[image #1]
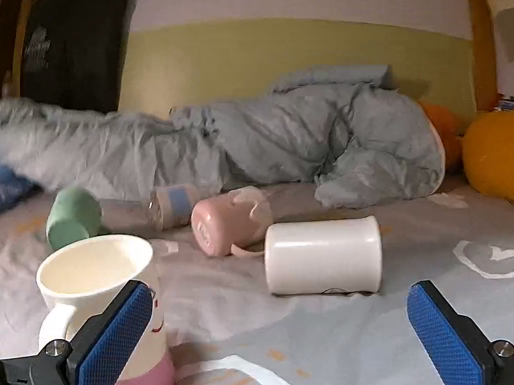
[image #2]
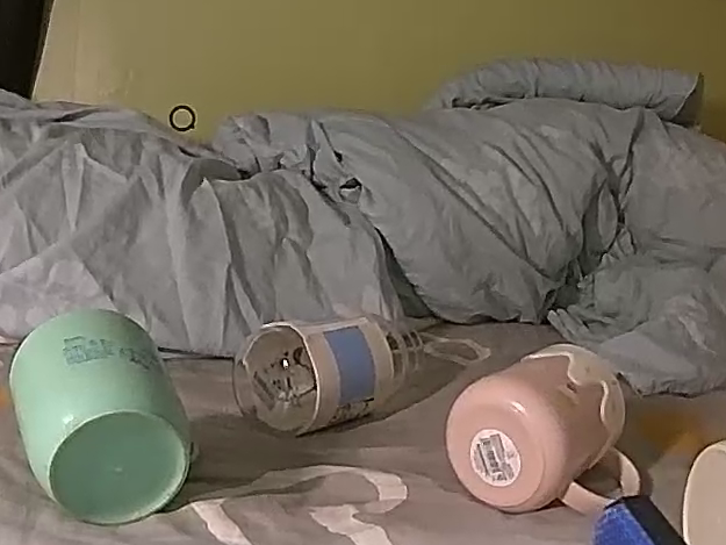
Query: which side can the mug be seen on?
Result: Right
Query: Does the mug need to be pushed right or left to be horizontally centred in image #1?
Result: Right
